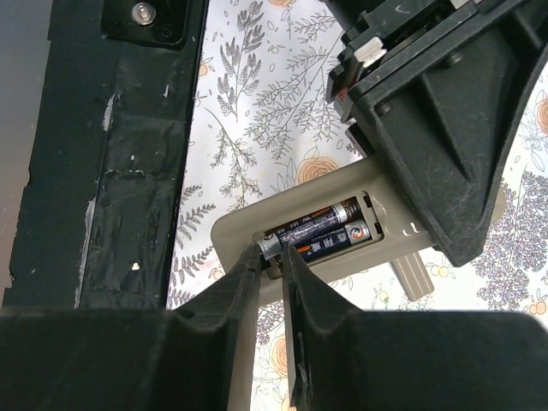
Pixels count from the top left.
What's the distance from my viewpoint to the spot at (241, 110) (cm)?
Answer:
28.8 cm.
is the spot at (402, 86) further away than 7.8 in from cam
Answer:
No.
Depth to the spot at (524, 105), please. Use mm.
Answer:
119 mm.
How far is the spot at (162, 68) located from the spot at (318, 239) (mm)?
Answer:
222 mm.
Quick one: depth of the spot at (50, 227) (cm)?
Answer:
26.4 cm.
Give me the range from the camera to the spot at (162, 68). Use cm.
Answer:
28.7 cm.
